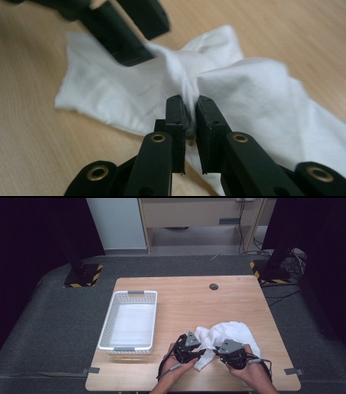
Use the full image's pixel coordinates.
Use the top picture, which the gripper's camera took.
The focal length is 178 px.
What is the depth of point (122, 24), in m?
0.09
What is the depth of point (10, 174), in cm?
11.7
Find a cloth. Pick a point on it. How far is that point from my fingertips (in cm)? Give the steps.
Where the fingertips would meet: pixel (186, 108), depth: about 11.2 cm
Cloth: pixel (245, 94), depth: about 10.0 cm
Ahead = object depth - fingertip depth = 10.0 - 11.2 = -1.2 cm
Right of the fingertips: about 3.2 cm
Down from the fingertips: about -0.8 cm
Straight-line distance = sqrt(ahead^2 + right^2 + down^2) = sqrt((-1.2)^2 + 3.2^2 + (-0.8)^2) = 3.5 cm
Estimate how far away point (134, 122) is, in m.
0.15
